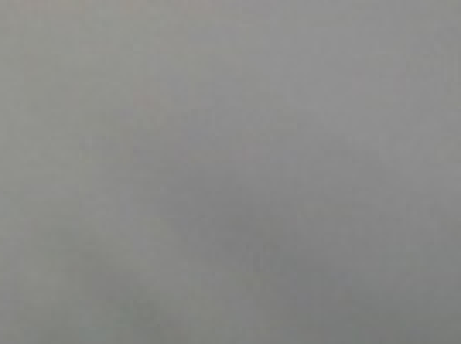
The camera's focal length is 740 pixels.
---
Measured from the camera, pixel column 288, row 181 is 7 inches away.
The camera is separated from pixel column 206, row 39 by 8 inches.
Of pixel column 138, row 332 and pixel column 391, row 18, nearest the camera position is pixel column 138, row 332.
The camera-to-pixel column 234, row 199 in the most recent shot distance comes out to 7 inches.
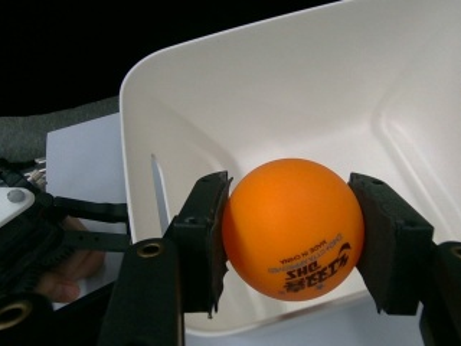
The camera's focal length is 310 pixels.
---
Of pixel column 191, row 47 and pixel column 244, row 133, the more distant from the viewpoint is pixel column 244, row 133.
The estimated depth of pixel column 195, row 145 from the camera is 12 inches.
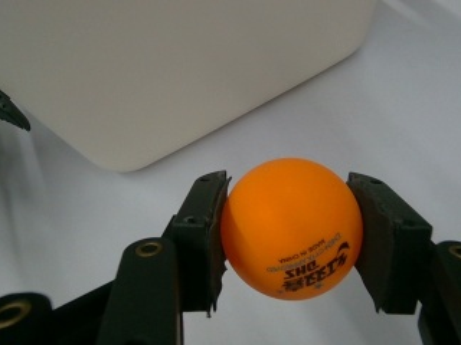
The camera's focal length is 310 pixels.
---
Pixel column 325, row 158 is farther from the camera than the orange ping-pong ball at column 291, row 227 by 6 inches.
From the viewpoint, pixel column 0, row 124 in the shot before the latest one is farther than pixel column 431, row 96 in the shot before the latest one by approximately 42 inches.
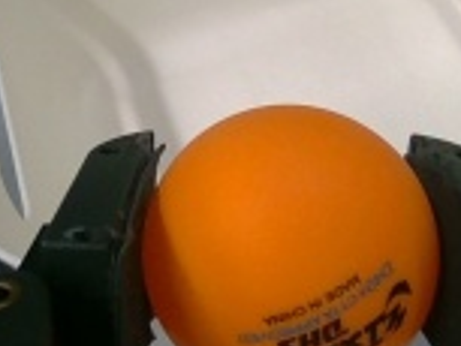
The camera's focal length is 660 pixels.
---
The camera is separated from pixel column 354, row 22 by 14 inches.
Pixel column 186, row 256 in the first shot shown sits 6 inches from the camera.
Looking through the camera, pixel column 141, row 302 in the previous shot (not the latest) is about 2 inches away.
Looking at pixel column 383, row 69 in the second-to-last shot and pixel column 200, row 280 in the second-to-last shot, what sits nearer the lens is pixel column 200, row 280 in the second-to-last shot.
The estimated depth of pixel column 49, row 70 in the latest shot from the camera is 11 inches.
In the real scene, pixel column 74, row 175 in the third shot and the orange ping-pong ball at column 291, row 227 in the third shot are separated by 9 inches, point to point.
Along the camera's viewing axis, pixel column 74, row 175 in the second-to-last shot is 10 inches out.
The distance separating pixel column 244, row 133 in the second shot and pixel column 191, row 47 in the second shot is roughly 4 inches.
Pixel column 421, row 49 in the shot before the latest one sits 10 inches from the camera.
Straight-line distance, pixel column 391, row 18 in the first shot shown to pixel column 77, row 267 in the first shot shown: 4 inches.
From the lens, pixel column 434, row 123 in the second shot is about 11 inches away.
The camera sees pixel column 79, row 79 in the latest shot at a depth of 13 inches.
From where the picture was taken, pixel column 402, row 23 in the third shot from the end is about 9 inches away.
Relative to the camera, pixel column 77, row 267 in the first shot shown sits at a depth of 6 inches.
